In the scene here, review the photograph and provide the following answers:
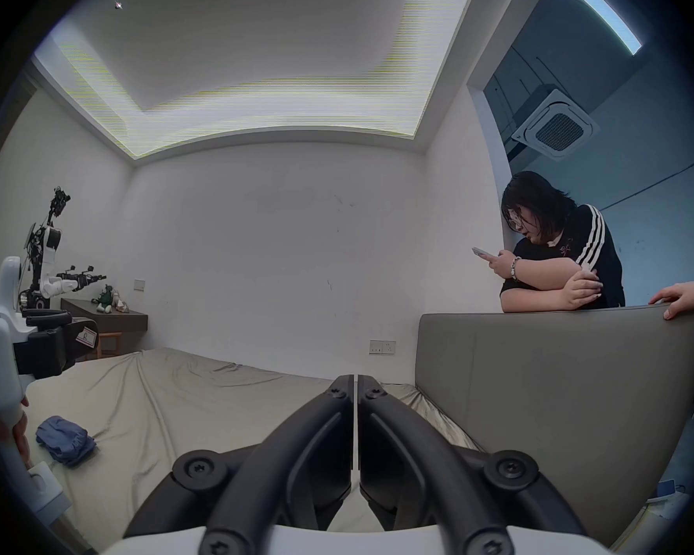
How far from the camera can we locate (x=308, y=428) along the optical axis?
62 millimetres

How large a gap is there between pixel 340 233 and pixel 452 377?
1.172m

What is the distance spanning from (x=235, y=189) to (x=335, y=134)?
0.938 meters

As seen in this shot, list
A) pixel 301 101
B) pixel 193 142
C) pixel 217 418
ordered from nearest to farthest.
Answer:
1. pixel 217 418
2. pixel 301 101
3. pixel 193 142

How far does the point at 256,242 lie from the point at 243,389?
102.1 cm

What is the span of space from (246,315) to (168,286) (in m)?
0.810

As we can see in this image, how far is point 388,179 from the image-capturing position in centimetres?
166.2

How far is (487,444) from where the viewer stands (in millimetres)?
501

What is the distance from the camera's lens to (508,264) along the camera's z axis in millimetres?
587

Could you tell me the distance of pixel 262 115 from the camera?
1478 mm

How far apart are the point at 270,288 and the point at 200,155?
1.580 metres

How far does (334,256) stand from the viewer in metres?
1.556

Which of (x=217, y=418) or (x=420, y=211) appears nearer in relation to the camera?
(x=217, y=418)

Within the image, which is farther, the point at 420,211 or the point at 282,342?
the point at 420,211

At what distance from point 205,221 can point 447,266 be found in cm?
184.8

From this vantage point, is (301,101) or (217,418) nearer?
(217,418)

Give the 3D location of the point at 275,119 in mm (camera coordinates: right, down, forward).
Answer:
(-606, -1333, 1510)

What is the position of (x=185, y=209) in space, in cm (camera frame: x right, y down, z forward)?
(-144.5, -62.0, 159.9)

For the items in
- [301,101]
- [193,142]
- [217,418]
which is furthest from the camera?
[193,142]

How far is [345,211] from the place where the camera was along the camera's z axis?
160.9cm

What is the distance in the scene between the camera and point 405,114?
139.2cm

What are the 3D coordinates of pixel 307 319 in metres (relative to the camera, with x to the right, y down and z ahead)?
(-0.271, 0.285, 1.487)

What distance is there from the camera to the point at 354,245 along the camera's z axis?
1571 millimetres
